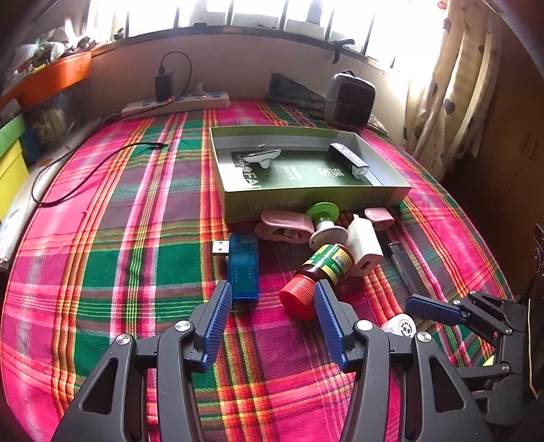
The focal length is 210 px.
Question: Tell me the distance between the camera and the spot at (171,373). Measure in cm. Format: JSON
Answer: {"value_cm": 5.0}

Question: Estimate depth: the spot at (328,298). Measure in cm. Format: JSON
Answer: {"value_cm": 9.7}

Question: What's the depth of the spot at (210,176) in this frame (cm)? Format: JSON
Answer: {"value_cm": 22.9}

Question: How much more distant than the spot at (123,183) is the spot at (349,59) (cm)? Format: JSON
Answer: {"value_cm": 24.1}

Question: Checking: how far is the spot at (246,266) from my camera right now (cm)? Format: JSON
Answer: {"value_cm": 14.6}

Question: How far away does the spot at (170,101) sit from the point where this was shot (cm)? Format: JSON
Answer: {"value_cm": 36.2}

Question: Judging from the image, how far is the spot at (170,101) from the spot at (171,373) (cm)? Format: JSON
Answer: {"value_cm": 49.6}

